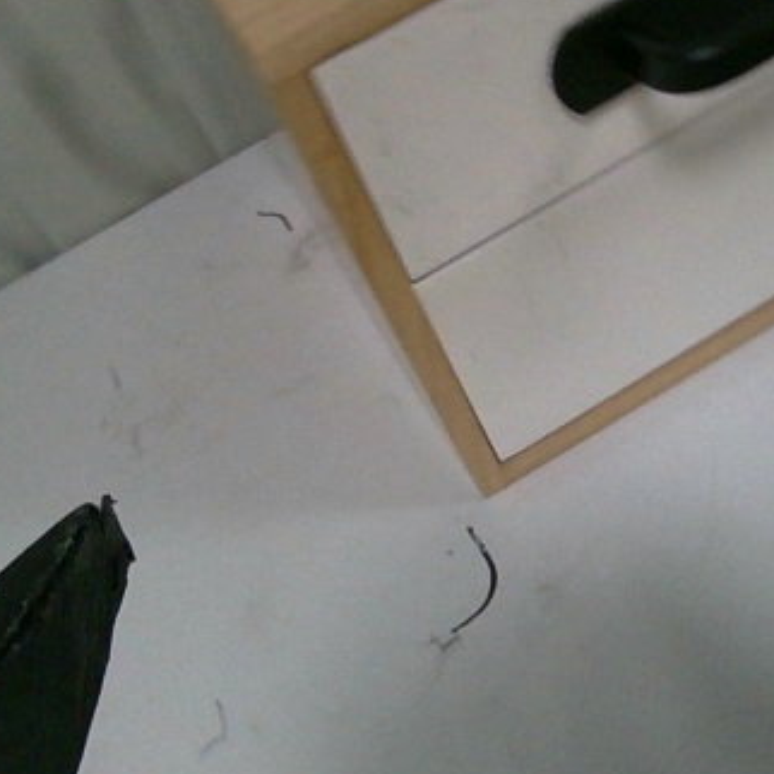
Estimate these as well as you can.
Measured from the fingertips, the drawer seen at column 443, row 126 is 6.8 in away.
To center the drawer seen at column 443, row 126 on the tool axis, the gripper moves 0.2 in to the right and 0.9 in down.
